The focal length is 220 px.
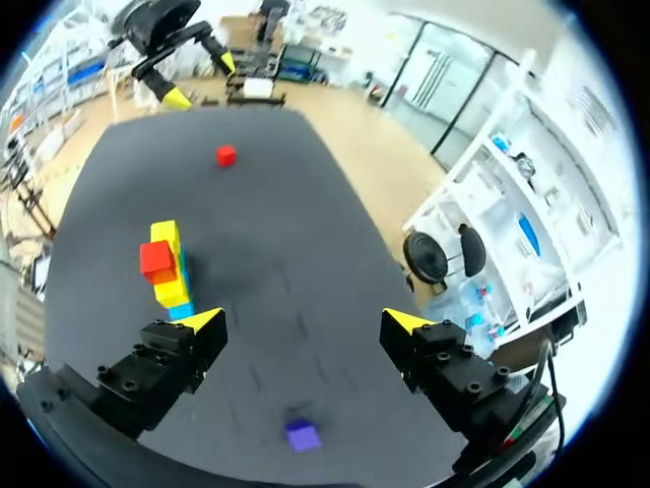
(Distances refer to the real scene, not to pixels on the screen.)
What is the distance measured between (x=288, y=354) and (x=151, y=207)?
33.2 cm

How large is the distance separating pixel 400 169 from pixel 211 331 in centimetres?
256.9

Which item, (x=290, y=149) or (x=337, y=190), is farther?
(x=290, y=149)

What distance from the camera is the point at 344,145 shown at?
2.172 metres

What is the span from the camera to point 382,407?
228 mm

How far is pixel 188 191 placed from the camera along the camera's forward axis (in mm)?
350

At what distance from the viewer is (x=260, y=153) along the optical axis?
467 millimetres

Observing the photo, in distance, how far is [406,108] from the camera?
3.141 metres

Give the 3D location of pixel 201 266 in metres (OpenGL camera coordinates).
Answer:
(-0.157, -0.045, -0.283)

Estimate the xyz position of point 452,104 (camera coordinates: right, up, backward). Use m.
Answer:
(2.232, 2.053, -2.316)

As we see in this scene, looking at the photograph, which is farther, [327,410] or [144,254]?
[327,410]

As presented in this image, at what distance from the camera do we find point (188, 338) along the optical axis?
0.066 meters

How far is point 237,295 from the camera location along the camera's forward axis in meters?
0.277

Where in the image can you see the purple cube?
(301,436)

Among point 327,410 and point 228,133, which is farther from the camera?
point 228,133

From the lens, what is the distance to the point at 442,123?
262.6cm

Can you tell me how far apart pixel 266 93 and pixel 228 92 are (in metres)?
0.758

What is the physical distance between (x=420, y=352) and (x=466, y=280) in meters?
1.287
